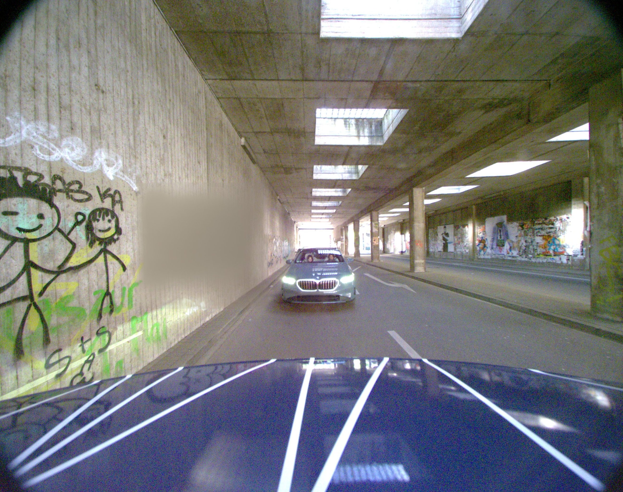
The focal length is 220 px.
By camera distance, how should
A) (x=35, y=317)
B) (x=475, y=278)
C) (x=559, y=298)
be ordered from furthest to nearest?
(x=475, y=278), (x=559, y=298), (x=35, y=317)

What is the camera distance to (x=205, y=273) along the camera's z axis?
14.4 feet

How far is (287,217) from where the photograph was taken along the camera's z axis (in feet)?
67.5

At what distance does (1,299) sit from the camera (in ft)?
4.88

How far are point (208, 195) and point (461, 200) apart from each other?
19024mm

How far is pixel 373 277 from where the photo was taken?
35.5ft

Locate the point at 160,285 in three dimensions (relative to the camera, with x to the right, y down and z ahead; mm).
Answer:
(-2146, 531, 3095)

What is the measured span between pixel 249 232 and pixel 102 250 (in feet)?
17.9

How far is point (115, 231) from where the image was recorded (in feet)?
7.94

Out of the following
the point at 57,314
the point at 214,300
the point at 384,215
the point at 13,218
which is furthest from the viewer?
the point at 384,215

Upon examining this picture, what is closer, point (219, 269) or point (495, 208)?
point (219, 269)

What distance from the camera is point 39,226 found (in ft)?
5.70

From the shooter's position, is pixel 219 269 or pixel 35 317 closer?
pixel 35 317

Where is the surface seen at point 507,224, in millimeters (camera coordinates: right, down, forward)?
(13197, -1604, 14800)

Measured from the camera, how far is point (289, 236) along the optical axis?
22.8 meters

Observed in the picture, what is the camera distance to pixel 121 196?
8.20 ft

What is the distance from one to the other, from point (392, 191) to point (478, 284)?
6.92 metres

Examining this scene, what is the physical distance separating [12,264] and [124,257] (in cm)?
95

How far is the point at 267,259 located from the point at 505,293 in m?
9.03

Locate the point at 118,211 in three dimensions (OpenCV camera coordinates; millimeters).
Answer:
(-2166, -416, 2438)

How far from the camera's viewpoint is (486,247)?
16704 mm

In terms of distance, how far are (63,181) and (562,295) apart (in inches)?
425

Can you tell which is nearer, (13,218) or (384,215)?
(13,218)
